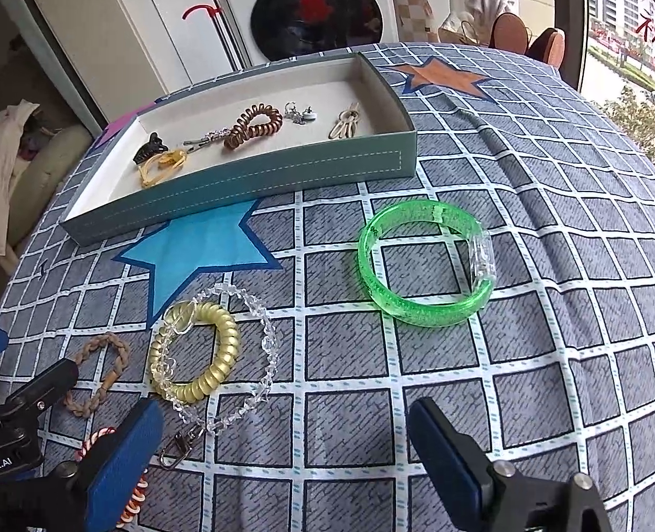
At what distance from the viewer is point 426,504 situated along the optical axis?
0.320ft

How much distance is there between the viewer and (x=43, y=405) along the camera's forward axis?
10.5cm

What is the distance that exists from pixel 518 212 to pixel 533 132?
5.25 inches

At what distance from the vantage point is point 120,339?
0.165 meters

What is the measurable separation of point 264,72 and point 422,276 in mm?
305

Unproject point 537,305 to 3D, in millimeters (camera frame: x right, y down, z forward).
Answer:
(109, 16, 140)

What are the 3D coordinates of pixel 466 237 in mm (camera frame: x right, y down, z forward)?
(81, -18, 174)

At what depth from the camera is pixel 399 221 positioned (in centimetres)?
18.3

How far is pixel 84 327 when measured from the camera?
0.577 ft

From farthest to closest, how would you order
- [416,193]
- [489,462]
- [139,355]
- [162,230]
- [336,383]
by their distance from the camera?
1. [162,230]
2. [416,193]
3. [139,355]
4. [336,383]
5. [489,462]

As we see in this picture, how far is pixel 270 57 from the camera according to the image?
3.534ft

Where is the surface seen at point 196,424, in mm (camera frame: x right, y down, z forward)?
(-61, 74, 129)

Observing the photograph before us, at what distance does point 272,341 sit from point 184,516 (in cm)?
9.6

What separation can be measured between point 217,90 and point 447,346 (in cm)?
36.3

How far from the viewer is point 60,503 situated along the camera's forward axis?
0.124 ft

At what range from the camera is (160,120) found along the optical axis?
1.137ft

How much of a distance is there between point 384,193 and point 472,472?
0.171 m

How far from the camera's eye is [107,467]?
5.6 cm

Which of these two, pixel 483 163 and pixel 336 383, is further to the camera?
pixel 483 163

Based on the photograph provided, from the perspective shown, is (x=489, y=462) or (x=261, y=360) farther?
(x=261, y=360)

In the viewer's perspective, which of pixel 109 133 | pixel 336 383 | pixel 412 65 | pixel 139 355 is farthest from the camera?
pixel 109 133

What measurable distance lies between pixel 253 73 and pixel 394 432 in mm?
375

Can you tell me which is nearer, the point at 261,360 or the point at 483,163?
the point at 261,360
